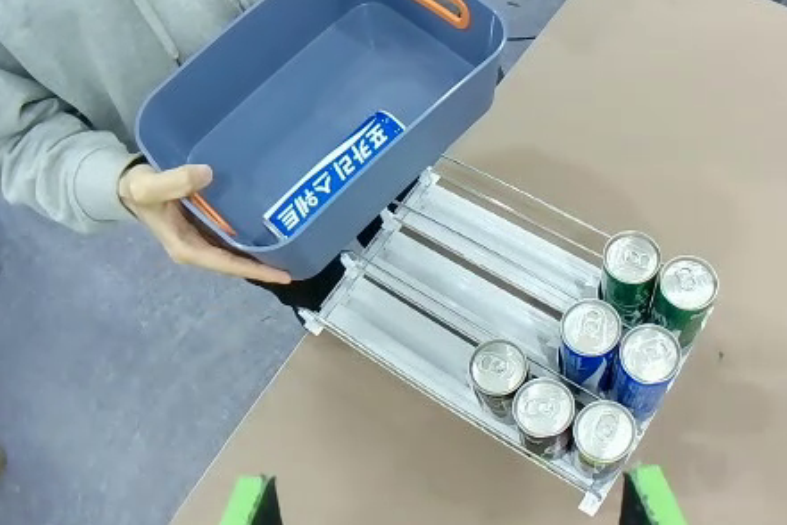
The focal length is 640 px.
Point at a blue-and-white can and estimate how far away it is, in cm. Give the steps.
Pixel: (650, 354)
Endpoints: (617, 357), (670, 384)
Apparent span = √((670 - 617)² + (384 - 357)²) = 59 px
True span ≈ 4.9 cm
Depth = focal length × true span / apparent span = 640 × 4.9 / 59 = 53.2 cm
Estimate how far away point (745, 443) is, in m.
0.594
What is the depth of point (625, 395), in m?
0.554
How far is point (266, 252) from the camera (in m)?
0.493
